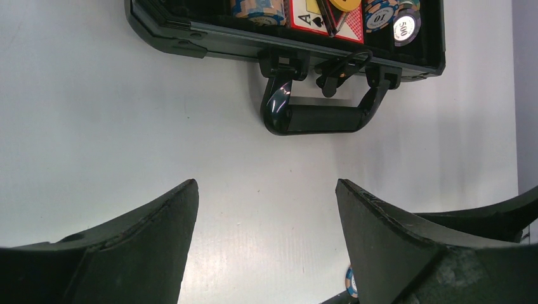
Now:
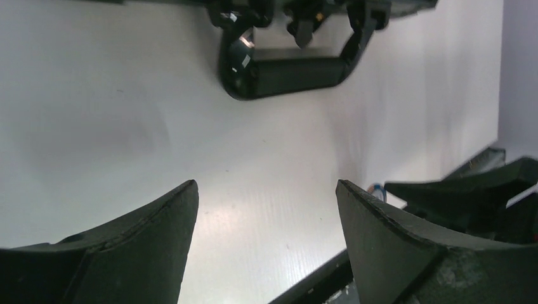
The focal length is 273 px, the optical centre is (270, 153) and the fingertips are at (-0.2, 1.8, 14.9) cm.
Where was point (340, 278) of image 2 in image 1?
out of view
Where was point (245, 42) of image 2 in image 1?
[284, 91]
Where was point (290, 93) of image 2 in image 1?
[316, 133]
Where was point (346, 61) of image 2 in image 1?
[363, 111]
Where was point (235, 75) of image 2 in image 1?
[273, 115]
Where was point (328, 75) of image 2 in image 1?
[348, 121]
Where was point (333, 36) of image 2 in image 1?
[353, 92]
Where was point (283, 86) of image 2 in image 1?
[310, 126]
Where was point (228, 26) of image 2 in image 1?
[273, 77]
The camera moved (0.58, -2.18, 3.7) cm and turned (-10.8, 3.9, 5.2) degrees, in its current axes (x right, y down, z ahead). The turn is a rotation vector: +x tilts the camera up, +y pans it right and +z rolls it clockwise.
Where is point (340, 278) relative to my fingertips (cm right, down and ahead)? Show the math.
In image 1: out of view, so can't triangulate
Depth by eye ≈ 29.6 cm
Right of the camera ≈ 7.6 cm
Down from the camera ≈ 13.8 cm
Offset = (right, down, depth) - fingertips = (7.6, 13.8, 29.6) - (-0.2, 1.8, 14.9) = (7.8, 12.0, 14.7) cm
Would closing now pinch that exact spot? no
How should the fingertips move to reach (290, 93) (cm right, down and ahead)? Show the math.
In image 1: (316, 133)
Lens distortion: small
With the camera's turn undone = (316, 133) rotated by (10.8, -3.9, -5.2) degrees = (294, 77)
Disparity in y = 77 - 93 = -16 px
Pixels from centre = 77 - 153 = -76 px
Depth = (focal length × move down - pixels from centre × move ahead) / disparity = (273 × (-2.18) - (-76) × 3.7) / (-16) = (-595.14 - (-281.2)) / (-16) = -313.94 / (-16) = 19.6 cm
Right of the camera = (x - centre x) × depth / focal length = (290 - 270) × 19.6 / 273 = 1.4 cm
Down from the camera = (y - centre y) × depth / focal length = (93 - 153) × 19.6 / 273 = -4.3 cm
Offset = (right, down, depth) - fingertips = (1.4, -4.3, 19.6) - (-0.2, 1.8, 14.9) = (1.6, -6.1, 4.7) cm
Would closing now pinch that exact spot? no
